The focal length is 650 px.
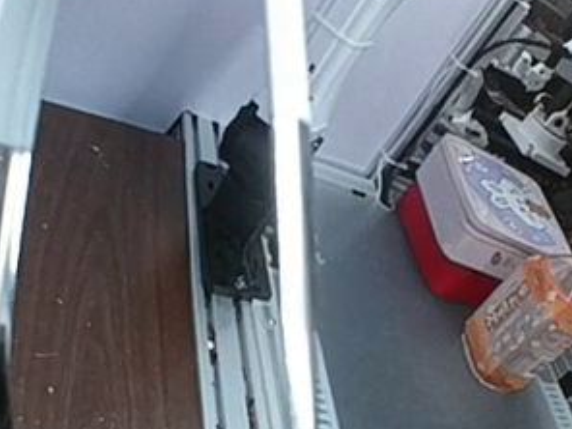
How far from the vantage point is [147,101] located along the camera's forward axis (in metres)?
0.80

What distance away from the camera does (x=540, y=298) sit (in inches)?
25.03

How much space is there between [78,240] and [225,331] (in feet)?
0.52

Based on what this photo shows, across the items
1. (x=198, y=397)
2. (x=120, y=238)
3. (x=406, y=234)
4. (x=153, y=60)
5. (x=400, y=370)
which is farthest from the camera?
(x=406, y=234)

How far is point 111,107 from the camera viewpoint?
2.602 feet

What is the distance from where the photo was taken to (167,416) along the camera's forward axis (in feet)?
1.57

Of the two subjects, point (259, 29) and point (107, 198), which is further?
point (259, 29)

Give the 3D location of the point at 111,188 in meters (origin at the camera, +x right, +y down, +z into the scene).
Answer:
(-0.178, -0.029, 0.650)

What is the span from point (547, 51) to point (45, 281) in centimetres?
68.5

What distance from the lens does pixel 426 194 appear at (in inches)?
32.42

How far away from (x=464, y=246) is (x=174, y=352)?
371 mm

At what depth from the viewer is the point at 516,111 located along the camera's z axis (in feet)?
4.86

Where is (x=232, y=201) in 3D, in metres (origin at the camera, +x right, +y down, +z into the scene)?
(-0.053, -0.013, 0.657)

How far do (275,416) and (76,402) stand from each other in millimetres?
170

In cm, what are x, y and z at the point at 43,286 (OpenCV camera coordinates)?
(-20.3, 5.7, 51.6)

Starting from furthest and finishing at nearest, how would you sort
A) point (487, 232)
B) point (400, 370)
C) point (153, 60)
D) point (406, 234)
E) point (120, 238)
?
point (406, 234) → point (153, 60) → point (487, 232) → point (400, 370) → point (120, 238)

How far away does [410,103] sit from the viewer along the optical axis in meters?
0.87

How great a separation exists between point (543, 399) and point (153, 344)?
49.0 cm

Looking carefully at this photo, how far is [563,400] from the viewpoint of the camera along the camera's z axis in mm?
754

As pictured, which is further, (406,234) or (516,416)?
(406,234)

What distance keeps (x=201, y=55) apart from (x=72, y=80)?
0.526ft

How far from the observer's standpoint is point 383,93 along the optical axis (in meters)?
0.86

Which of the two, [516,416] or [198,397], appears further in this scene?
[516,416]
